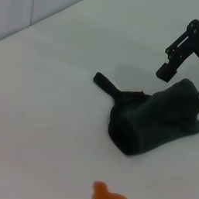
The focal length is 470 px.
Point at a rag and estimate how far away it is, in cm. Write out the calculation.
Position in the image: (155, 118)
Edge pixels: (109, 116), (198, 91)
Apparent size = √((198 - 109)² + (116 - 91)²) = 92 px
Real size ≈ 10.3 cm
Distance = focal length × real size / apparent size = 470 × 10.3 / 92 = 52.6 cm
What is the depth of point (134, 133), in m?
0.468
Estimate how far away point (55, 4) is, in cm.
69.8
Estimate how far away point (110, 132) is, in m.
0.489
